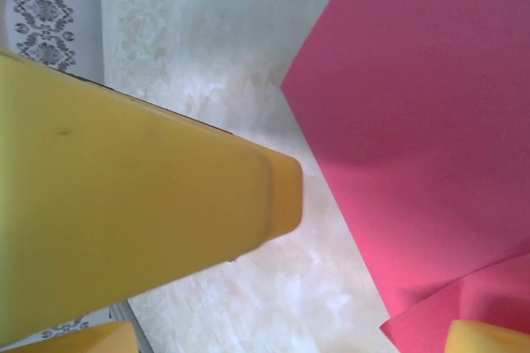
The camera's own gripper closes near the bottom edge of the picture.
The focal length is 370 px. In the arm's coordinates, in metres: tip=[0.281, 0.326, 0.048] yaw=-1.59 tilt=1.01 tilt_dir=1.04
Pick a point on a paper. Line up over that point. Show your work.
Paper: at (439, 114)
Spot straight below the gripper: (398, 307)
Error right in the image ≈ 0.016 m
Error up in the image ≈ 0.059 m
Image right, in the arm's axes = (cos(yaw), sin(yaw)) = (cos(-1.59), sin(-1.59)) = (-0.019, -1.000)
Image up, in the arm's axes = (-sin(yaw), cos(yaw)) = (1.000, -0.019)
Move = error right · image right + error up · image up = 0.016 · (-0.019, -1.000) + 0.059 · (1.000, -0.019) = (0.059, -0.017) m
Target = tip + move = (0.281, 0.326) + (0.059, -0.017) = (0.340, 0.309) m
Distance to move = √(0.059² + (-0.017)²) = 0.061 m
Lined up before moving (within 0.02 m)? 0.061 ≥ 0.02, so no
